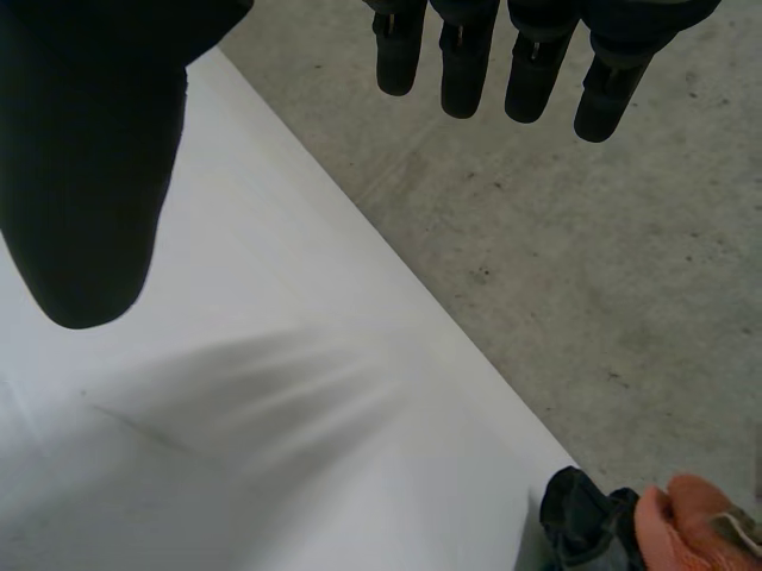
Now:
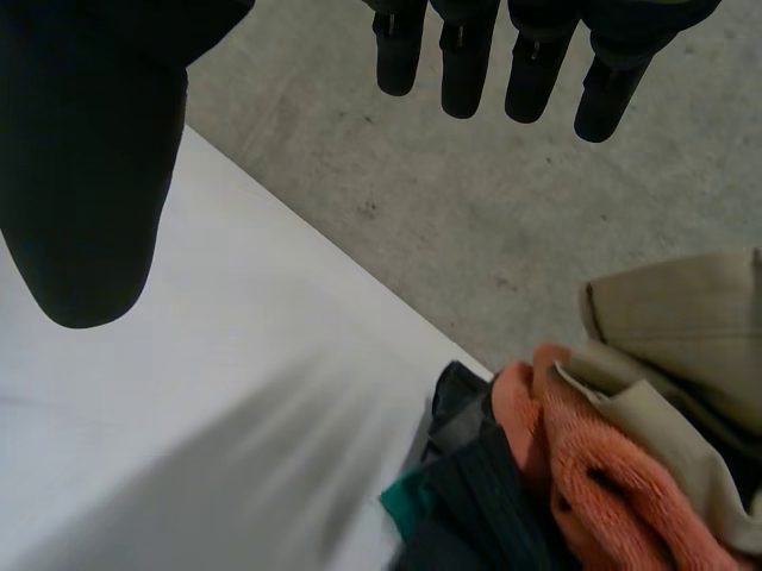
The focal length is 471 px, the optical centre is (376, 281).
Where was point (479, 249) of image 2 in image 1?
[593, 336]
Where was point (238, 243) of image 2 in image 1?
[359, 292]
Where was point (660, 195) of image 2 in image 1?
out of view
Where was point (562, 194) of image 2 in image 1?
[699, 297]
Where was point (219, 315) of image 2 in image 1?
[345, 372]
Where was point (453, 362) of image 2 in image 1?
[571, 468]
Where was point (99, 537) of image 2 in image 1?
out of view
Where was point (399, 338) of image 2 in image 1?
[499, 418]
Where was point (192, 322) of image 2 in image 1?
[322, 378]
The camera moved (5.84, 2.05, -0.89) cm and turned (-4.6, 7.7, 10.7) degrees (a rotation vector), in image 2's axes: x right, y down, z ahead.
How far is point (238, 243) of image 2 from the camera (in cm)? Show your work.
Match in image 1: (359, 292)
Lens distortion: small
Corrected for the turn = (359, 292) rotated by (4.6, -7.7, -10.7) degrees = (294, 263)
Disparity in x = 294 - 238 = 56 px
Pixels from centre = 294 - 376 = -82 px
Depth = (focal length * move right - pixels from centre * move ahead) / disparity = (471 * 5.84 - (-82) * (-0.89)) / 56 = (2750.64 - 72.98) / 56 = 2677.66 / 56 = 47.8 cm
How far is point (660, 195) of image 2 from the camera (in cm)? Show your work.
Match in image 1: out of view, so can't triangulate
Estimated depth: about 56.8 cm
